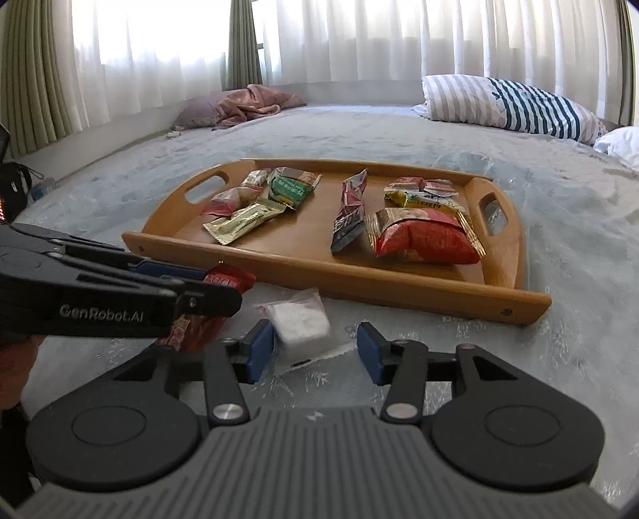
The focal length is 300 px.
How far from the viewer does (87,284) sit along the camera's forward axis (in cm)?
8.0

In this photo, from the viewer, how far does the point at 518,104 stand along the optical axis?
0.884 m

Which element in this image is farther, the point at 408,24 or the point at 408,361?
the point at 408,24

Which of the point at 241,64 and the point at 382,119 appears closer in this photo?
the point at 382,119

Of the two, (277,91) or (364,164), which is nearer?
(364,164)

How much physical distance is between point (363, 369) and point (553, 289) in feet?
0.544

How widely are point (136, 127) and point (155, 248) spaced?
121.4 centimetres

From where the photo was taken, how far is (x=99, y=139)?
0.909 m

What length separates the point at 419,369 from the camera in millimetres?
75

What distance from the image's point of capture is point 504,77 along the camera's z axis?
1.128 metres

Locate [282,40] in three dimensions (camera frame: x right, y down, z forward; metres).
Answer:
(-0.212, -1.299, 1.455)

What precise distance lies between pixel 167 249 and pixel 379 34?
1.655 meters

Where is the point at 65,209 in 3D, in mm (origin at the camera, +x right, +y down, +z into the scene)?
(-526, -95, 452)

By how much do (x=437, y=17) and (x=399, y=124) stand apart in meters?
0.933

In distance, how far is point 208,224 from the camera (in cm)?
28.1

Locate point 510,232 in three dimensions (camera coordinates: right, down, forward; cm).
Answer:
(16.0, -1.9, 21.0)

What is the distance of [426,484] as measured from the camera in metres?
0.036

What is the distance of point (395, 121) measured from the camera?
3.059ft

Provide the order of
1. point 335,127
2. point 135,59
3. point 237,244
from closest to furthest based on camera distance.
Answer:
point 237,244 < point 335,127 < point 135,59

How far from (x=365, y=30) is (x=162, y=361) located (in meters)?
1.786

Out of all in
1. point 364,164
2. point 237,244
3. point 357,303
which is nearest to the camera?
point 357,303

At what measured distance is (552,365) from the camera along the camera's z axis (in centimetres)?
12.8

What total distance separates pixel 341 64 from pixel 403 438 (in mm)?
1800
